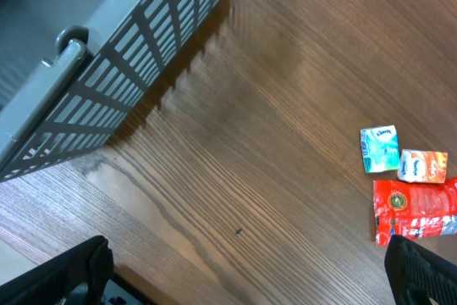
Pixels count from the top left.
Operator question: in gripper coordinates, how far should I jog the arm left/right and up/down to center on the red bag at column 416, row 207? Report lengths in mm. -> It's 274 mm to the right and 205 mm down.
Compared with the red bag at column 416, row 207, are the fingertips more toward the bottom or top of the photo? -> The fingertips are nearer the bottom of the photo than the red bag at column 416, row 207.
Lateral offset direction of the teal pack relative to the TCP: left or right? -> right
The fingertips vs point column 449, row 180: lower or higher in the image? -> The fingertips are lower in the image.
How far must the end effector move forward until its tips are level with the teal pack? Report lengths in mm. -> Approximately 335 mm.
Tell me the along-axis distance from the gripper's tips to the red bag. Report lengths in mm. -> 292 mm.
